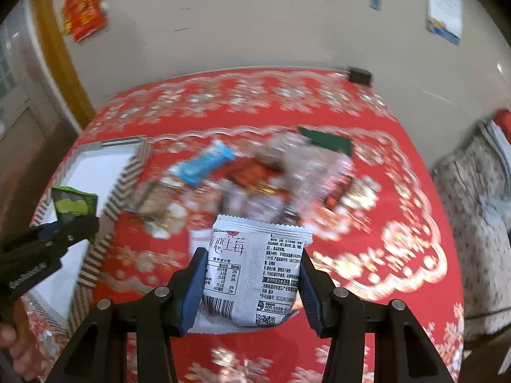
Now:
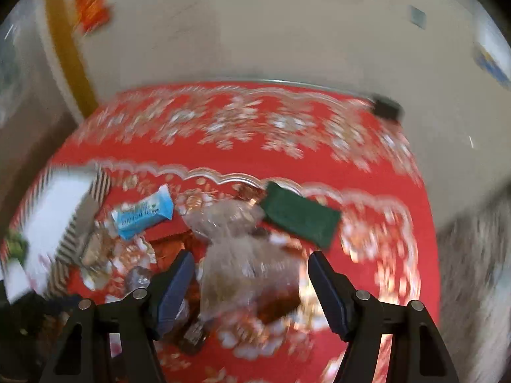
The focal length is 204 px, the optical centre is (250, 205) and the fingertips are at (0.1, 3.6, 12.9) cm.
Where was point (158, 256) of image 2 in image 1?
[240, 179]
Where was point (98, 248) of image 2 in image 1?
[161, 198]
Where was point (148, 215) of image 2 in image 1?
[215, 157]
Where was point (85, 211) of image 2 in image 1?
[133, 173]
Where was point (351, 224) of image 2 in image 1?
[359, 146]
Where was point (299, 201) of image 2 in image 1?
[323, 134]
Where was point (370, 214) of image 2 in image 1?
[369, 140]
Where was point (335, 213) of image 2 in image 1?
[347, 140]
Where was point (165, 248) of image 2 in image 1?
[244, 172]
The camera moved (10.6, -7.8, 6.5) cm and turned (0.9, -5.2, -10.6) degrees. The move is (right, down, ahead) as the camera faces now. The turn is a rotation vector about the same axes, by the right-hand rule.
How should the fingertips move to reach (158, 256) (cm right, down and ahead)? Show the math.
In image 1: (240, 179)
Lens distortion: too large to triangulate
Depth ≈ 18.0 cm
Right of the camera ≈ -8.9 cm
Down from the camera ≈ 5.0 cm
From the fingertips = (right, down, depth) - fingertips = (-8.9, 5.0, 18.0) - (0.1, 3.6, 12.9) = (-9.0, 1.4, 5.1) cm
Would closing now pinch that exact spot? no
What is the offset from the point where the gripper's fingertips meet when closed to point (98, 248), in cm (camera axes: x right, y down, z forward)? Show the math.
In image 1: (161, 198)
Lens distortion: too large to triangulate
Depth ≈ 18.7 cm
Right of the camera ≈ -17.8 cm
Down from the camera ≈ 5.1 cm
From the fingertips = (right, down, depth) - fingertips = (-17.8, 5.1, 18.7) - (0.1, 3.6, 12.9) = (-17.9, 1.5, 5.8) cm
Would closing now pinch that exact spot? no
